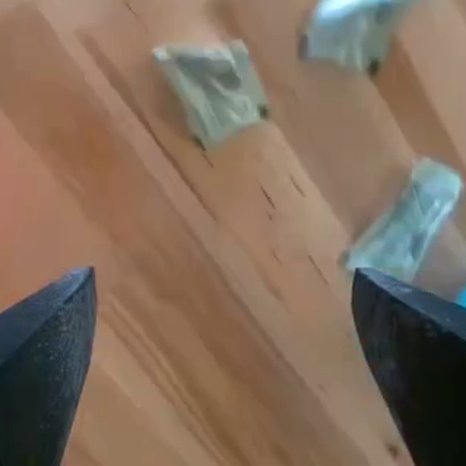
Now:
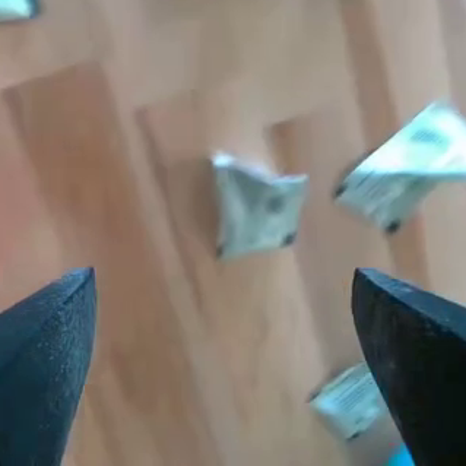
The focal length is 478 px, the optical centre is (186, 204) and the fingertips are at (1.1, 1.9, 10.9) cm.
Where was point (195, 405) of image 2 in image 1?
[226, 292]
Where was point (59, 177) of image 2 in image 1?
[32, 116]
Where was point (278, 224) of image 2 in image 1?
[244, 97]
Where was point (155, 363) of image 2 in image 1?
[174, 260]
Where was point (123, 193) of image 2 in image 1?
[92, 114]
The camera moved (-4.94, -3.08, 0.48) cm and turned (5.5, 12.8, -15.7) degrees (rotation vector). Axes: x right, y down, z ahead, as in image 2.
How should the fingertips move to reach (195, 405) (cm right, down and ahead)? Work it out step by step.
Same point in image 1: (226, 292)
Lens distortion: small
Without the rotation = (226, 292) rotated by (-5.5, -12.8, 15.7) degrees = (87, 334)
Parallax in x = 87 - 195 = -108 px
Pixels from centre = 87 - 186 = -99 px
Depth = (focal length × move right - pixels from centre × move ahead) / parallax = (478 × (-4.94) - (-99) × 0.48) / (-108) = (-2361.32 - (-47.52)) / (-108) = -2313.8 / (-108) = 21.4 cm
Right of the camera = (x - centre x) × depth / focal length = (195 - 186) × 21.4 / 478 = 0.4 cm
Down from the camera = (y - centre y) × depth / focal length = (405 - 204) × 21.4 / 478 = 9.0 cm
Offset = (right, down, depth) - fingertips = (0.4, 9.0, 21.4) - (1.1, 1.9, 10.9) = (-0.7, 7.1, 10.5) cm
Between the fingers? no
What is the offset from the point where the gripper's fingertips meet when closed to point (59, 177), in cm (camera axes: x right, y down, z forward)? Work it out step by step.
Same point in image 1: (32, 116)
Lens distortion: small
Without the rotation = (32, 116) rotated by (-5.5, -12.8, 15.7) degrees = (-65, 100)
Parallax in x = -65 - 59 = -124 px
Pixels from centre = -65 - 186 = -251 px
Depth = (focal length × move right - pixels from centre × move ahead) / parallax = (478 × (-4.94) - (-251) × 0.48) / (-124) = (-2361.32 - (-120.48)) / (-124) = -2240.84 / (-124) = 18.1 cm
Right of the camera = (x - centre x) × depth / focal length = (59 - 186) × 18.1 / 478 = -4.8 cm
Down from the camera = (y - centre y) × depth / focal length = (177 - 204) × 18.1 / 478 = -1.0 cm
Offset = (right, down, depth) - fingertips = (-4.8, -1.0, 18.1) - (1.1, 1.9, 10.9) = (-5.9, -2.9, 7.2) cm
Between the fingers? no
